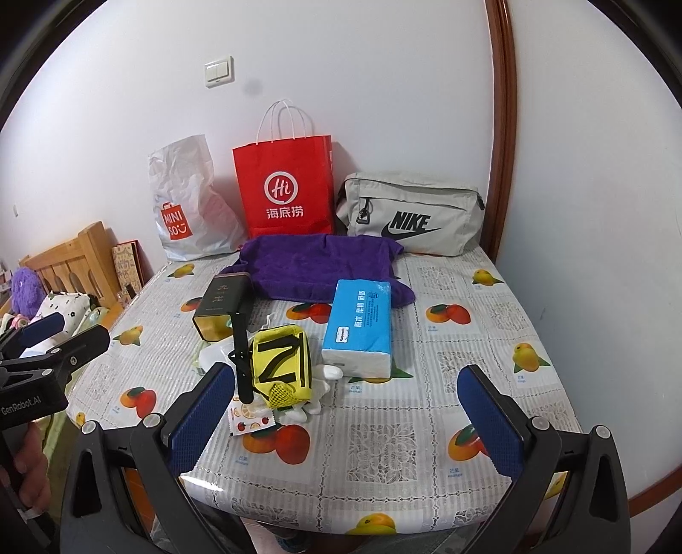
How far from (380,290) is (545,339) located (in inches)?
18.65

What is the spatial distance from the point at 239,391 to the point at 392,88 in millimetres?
757

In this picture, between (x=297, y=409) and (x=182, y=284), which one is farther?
(x=182, y=284)

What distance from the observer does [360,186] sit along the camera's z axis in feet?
1.972

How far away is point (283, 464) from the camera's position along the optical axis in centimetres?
24.5

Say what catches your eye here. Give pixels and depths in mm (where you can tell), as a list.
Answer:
- fruit-print sachet [251,420]: 287 mm
- black strap [240,362]: 301 mm
- purple towel [319,269]: 571 mm
- yellow mesh pouch [281,362]
- red paper bag [285,188]: 594 mm
- grey Nike bag [409,217]: 585 mm

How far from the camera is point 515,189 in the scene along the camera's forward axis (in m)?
0.612

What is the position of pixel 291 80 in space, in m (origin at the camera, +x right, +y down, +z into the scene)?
(-0.149, -0.561, 0.527)

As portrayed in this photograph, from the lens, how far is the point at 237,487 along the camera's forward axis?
0.214 m

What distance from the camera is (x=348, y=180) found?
1.998 feet

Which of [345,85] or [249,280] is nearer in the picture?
[249,280]

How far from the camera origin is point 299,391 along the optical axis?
10.74 inches

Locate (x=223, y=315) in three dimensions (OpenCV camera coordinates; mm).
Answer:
(-189, 40, 370)

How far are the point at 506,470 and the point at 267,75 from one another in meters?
0.830

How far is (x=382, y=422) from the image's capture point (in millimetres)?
290

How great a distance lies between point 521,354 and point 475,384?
1.176ft

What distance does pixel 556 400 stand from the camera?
0.272 m
